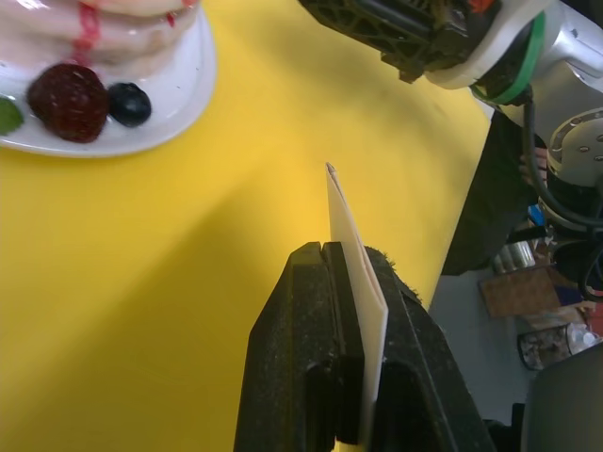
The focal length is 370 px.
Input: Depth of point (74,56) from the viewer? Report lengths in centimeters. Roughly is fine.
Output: Close to 10 centimeters.
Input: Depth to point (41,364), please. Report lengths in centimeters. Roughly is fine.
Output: Depth: 9 centimeters.
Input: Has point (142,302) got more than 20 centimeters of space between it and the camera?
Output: No.
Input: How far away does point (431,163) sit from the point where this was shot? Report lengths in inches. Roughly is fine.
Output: I'd estimate 11 inches.
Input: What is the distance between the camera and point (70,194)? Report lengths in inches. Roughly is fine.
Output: 4 inches.
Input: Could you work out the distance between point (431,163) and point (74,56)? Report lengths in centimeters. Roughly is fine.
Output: It's about 23 centimeters.
